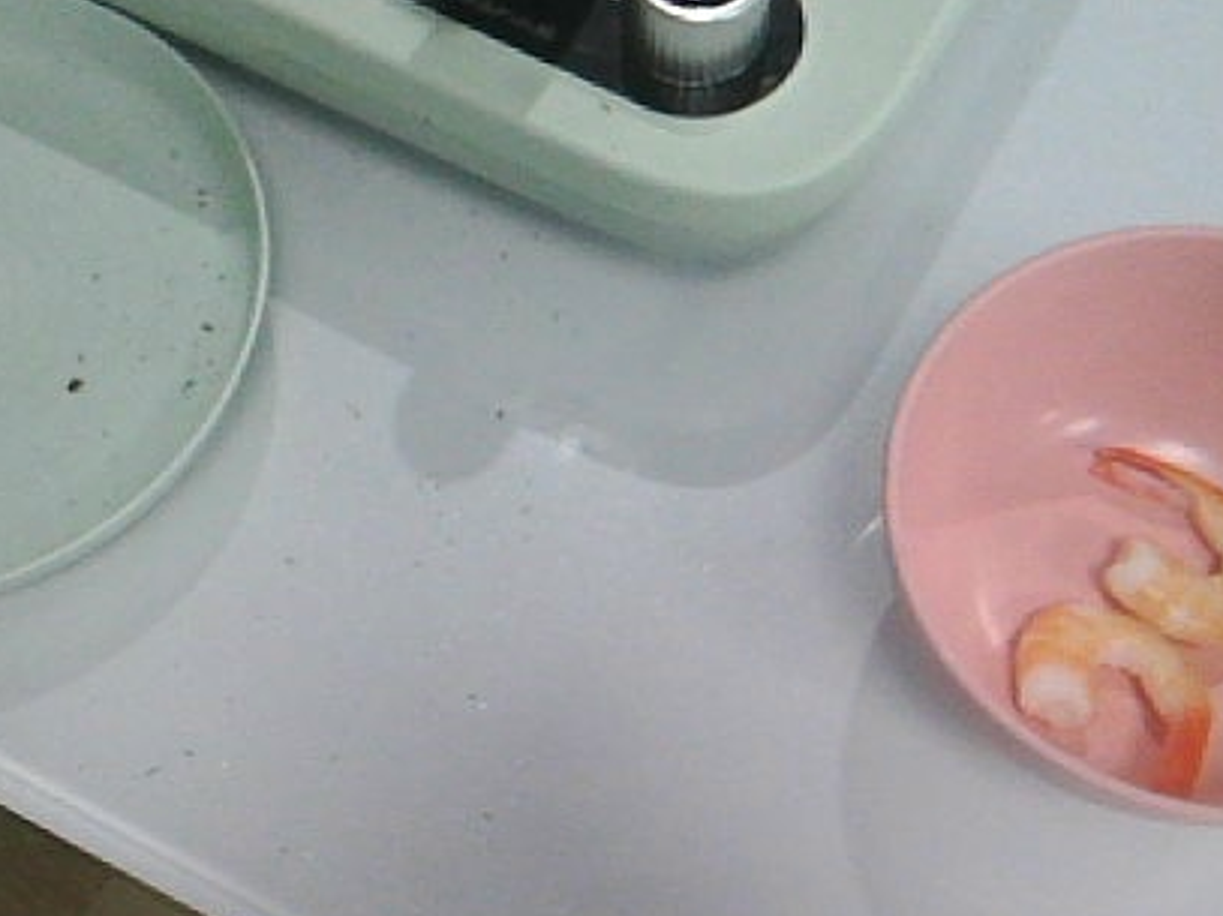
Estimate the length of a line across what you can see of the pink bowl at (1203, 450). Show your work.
Real size: about 12.8 cm
Endpoints: (1203, 229), (1203, 815)
Size in the image = 815 - 229 = 586 px
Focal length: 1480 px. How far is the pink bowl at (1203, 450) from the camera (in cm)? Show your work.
Distance from the camera = focal length * real size / size in the image = 1480 * 12.8 / 586 = 32.3 cm
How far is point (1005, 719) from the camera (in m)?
0.29
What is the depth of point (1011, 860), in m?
0.35
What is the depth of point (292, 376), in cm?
38.5
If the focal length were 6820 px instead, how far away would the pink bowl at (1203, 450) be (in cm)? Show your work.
Distance from the camera = focal length * real size / size in the image = 6820 * 12.8 / 586 = 149.0 cm
